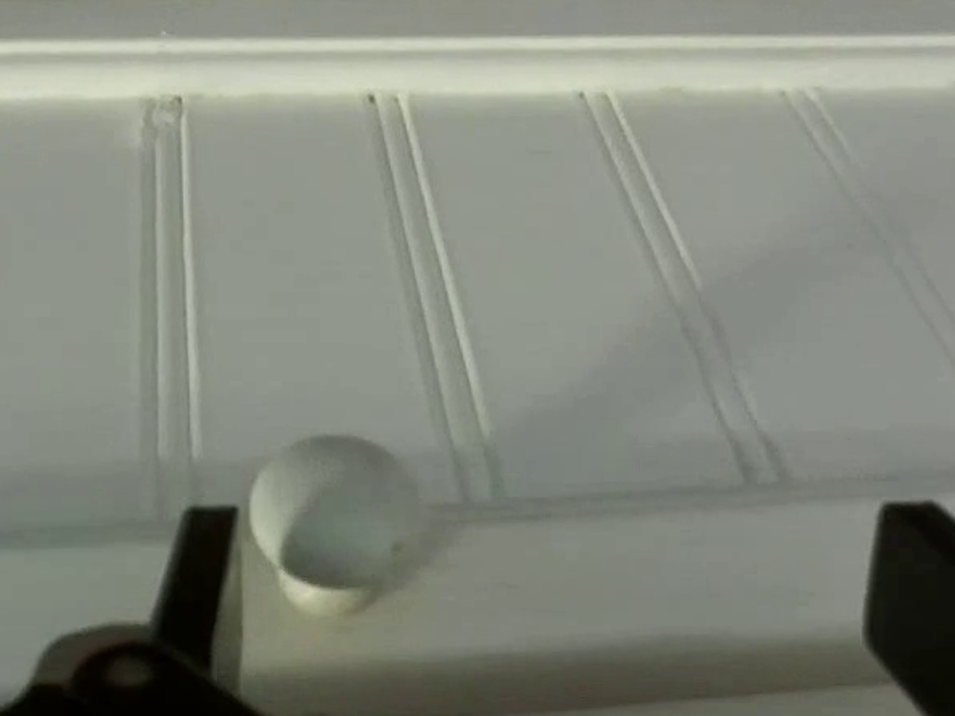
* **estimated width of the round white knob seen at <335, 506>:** 2.5 cm
